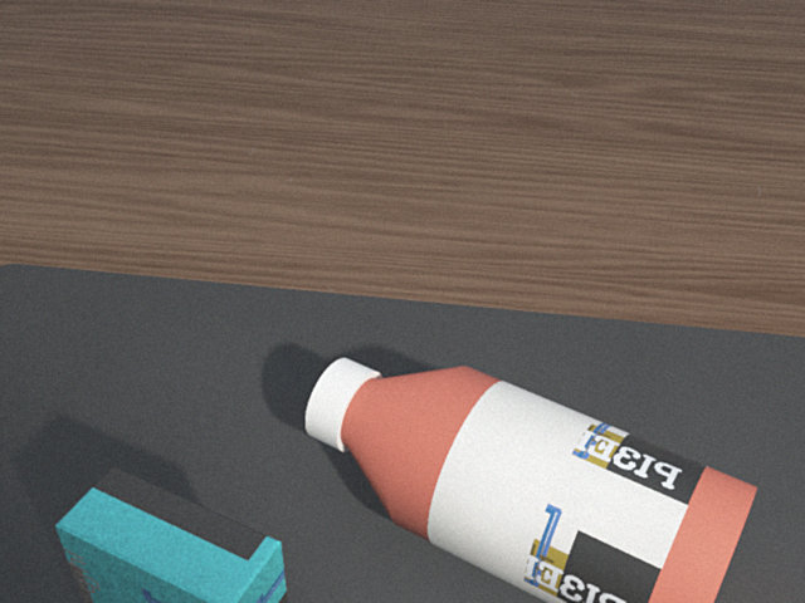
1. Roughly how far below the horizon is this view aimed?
~40 deg
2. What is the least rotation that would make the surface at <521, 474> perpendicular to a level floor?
~58 deg
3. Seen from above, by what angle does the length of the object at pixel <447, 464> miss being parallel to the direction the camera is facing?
~60 deg
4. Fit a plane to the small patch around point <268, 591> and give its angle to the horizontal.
~90 deg
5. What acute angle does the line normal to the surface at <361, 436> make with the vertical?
~66 deg
